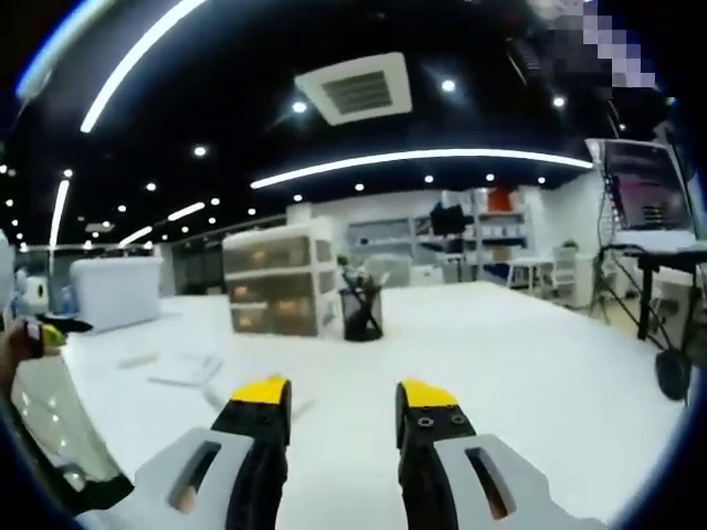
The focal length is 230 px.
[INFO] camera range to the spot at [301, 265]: 44.3cm
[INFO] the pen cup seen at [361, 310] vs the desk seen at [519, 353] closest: the desk
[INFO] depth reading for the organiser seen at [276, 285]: 46.0cm
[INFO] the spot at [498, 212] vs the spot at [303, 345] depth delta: 376.0cm
